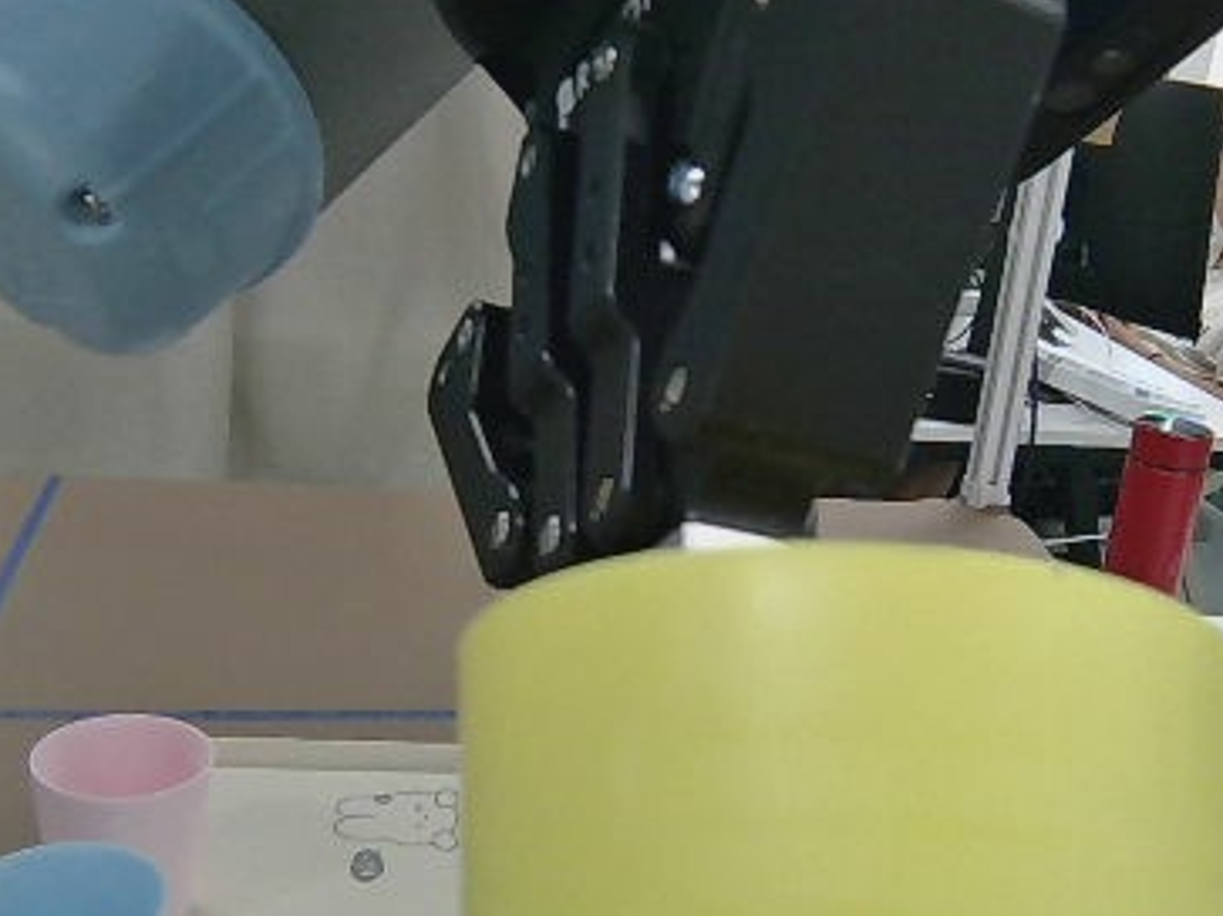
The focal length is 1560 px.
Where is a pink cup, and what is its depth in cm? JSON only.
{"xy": [122, 776], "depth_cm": 73.1}
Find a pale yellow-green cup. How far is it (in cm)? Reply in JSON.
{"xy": [854, 833], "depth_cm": 12.8}
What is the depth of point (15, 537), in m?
1.115
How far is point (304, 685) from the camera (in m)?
0.954
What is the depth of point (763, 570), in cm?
13.3
